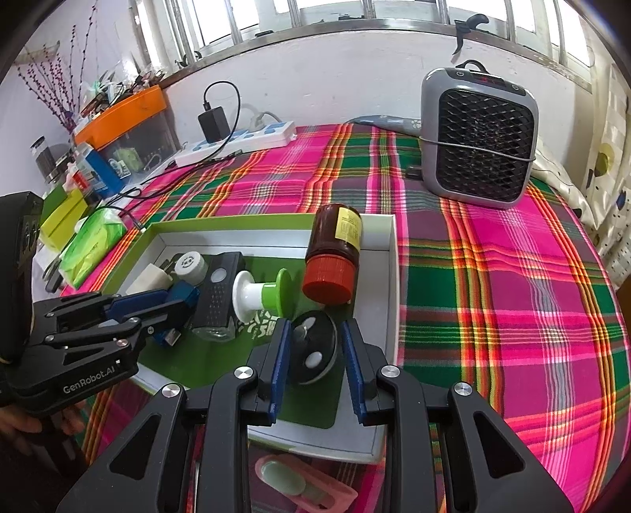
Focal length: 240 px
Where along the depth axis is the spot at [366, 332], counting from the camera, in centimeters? 14.1 centimeters
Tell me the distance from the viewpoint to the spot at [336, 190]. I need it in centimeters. 24.1 centimeters
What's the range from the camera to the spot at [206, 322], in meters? 0.137 meters
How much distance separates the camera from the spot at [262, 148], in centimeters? 37.4 centimeters
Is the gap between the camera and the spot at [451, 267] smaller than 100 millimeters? No
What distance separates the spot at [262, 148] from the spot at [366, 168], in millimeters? 198 millimeters
